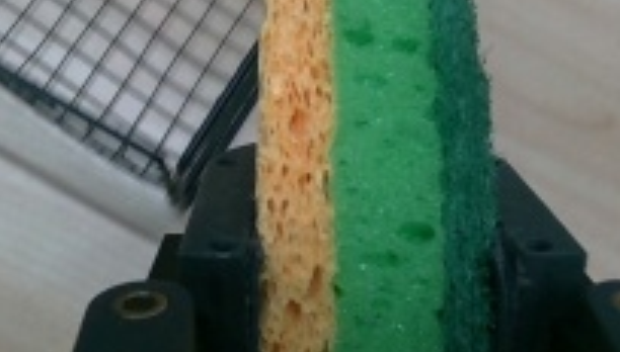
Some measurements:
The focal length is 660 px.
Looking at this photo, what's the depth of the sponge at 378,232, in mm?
75 mm or so.
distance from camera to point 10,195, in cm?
24.8 cm, roughly.
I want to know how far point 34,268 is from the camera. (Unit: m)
About 0.243 m.
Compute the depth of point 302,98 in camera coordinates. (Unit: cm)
It's about 7.8 cm away.
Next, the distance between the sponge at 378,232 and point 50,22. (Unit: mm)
Just about 229 mm.
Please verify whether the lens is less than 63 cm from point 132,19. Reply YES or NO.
YES
